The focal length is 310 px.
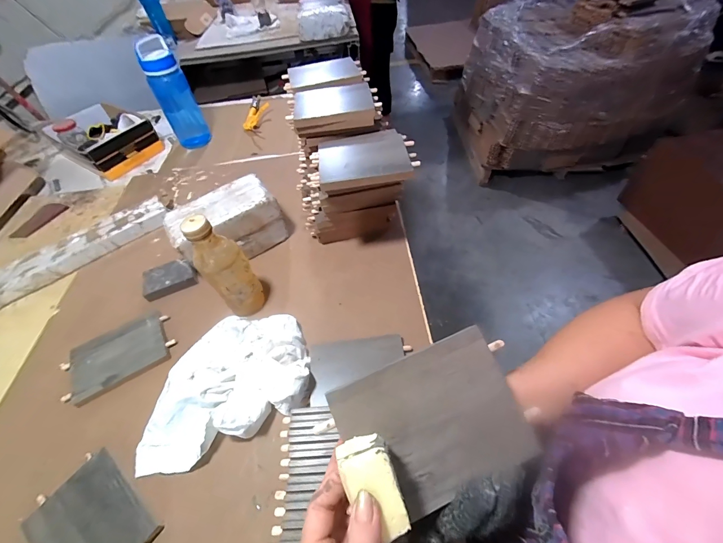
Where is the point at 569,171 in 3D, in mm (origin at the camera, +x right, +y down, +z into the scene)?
(1405, -677, 2126)

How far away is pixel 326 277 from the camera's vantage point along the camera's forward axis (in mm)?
638

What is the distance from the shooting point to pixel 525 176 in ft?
7.276

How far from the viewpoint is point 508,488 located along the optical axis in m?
0.239

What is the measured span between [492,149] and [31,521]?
7.386 feet

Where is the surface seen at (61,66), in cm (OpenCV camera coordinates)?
(-116.0, -79.2, 121.5)

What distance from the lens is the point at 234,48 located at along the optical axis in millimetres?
1704

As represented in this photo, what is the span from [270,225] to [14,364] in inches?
20.99

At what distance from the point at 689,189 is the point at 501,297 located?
1.063 metres

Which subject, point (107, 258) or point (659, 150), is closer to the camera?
point (107, 258)

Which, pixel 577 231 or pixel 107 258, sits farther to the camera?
pixel 577 231

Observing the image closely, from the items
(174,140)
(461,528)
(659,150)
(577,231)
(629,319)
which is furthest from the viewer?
(577,231)

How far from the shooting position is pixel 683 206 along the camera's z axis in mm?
1586

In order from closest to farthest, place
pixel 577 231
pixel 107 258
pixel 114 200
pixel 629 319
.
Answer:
pixel 629 319 → pixel 107 258 → pixel 114 200 → pixel 577 231

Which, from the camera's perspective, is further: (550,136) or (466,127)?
(466,127)

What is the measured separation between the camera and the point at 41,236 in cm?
80.6

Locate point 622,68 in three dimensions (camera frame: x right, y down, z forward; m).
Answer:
(1.278, -0.997, 1.542)

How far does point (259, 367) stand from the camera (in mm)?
490

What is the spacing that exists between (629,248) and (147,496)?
212.8cm

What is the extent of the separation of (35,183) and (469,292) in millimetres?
1727

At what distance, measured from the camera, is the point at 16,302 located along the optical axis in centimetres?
67.9

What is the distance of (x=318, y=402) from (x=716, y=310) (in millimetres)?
438

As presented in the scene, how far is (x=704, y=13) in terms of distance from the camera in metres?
1.480
